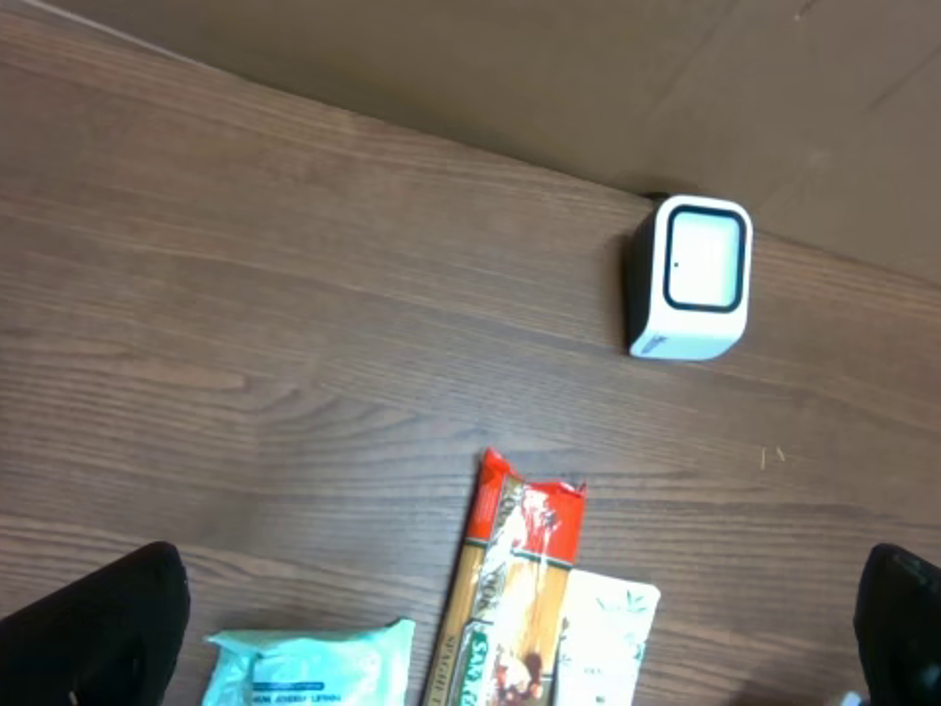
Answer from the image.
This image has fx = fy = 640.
Question: How far does the TCP still need to travel forward to reach the level of the orange-ended packet located at column 495, row 659?
(1) 23 cm
(2) 12 cm
Answer: (1)

Question: To center the orange-ended packet located at column 495, row 659 on the gripper's axis, what sideways and vertical motion is required?
(1) left 1 cm, down 30 cm
(2) left 1 cm, up 30 cm
Answer: (1)

